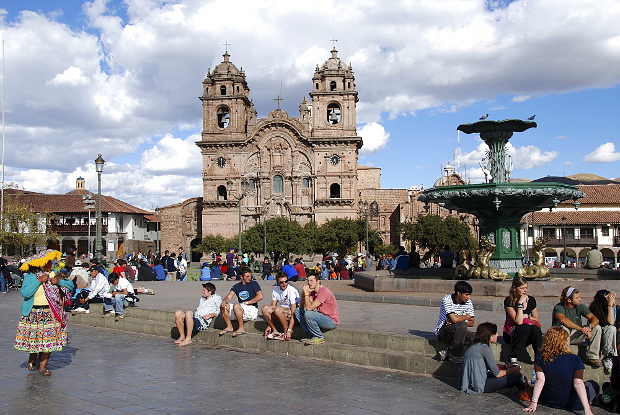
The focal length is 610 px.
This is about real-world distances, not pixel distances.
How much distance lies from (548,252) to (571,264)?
90.1ft

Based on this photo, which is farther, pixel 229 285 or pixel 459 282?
pixel 229 285

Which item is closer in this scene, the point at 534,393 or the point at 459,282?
the point at 534,393

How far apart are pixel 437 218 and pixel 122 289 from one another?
45.7 metres

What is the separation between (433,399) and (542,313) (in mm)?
5442

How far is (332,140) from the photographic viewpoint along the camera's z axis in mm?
59094

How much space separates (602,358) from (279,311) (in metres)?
4.62

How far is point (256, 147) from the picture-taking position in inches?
2419

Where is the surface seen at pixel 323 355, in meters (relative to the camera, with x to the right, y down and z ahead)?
(0.20, 2.18, 8.96)

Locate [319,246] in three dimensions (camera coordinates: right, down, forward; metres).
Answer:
(0.88, 3.60, 55.62)

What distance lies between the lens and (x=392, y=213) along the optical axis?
2589 inches

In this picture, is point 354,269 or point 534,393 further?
point 354,269

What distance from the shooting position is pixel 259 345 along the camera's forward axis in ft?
32.1

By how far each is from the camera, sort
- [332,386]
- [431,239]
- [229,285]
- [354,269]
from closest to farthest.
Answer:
[332,386]
[229,285]
[354,269]
[431,239]

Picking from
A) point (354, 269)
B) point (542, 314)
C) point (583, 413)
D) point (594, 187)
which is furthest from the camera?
point (594, 187)

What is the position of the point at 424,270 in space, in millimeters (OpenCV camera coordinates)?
(3673, 2021, 19516)

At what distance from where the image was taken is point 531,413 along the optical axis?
244 inches

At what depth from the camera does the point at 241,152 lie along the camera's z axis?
2418 inches

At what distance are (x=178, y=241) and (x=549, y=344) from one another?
61945mm

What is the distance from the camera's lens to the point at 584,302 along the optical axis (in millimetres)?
12273

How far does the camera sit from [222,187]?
62.0m

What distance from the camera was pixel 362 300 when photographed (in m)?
14.3

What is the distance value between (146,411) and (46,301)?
9.39 feet
